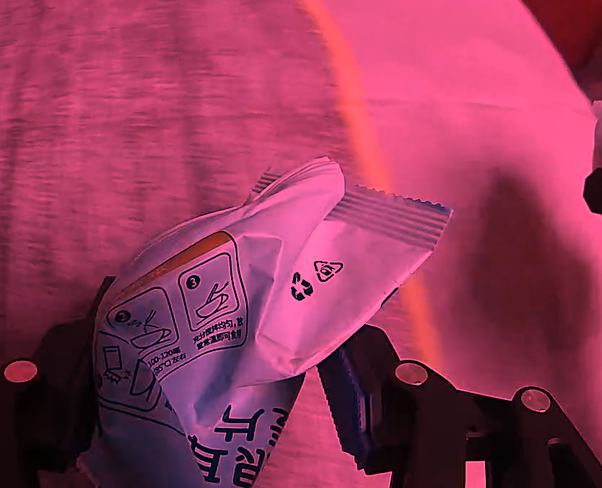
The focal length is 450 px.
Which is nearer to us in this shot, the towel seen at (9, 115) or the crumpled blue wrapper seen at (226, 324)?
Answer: The crumpled blue wrapper.
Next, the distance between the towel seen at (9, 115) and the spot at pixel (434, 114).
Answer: About 0.226 m.
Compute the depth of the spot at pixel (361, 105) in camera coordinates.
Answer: About 0.228 m.
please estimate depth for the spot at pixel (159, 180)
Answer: About 0.179 m.
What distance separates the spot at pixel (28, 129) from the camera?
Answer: About 0.168 m.
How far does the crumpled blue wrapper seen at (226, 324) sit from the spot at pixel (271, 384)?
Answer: About 0.017 m.
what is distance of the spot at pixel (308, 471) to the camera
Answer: About 0.152 m.
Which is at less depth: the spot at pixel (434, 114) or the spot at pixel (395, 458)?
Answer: The spot at pixel (395, 458).
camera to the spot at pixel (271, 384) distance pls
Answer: About 0.089 m.
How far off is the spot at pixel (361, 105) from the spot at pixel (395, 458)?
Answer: About 0.191 m.
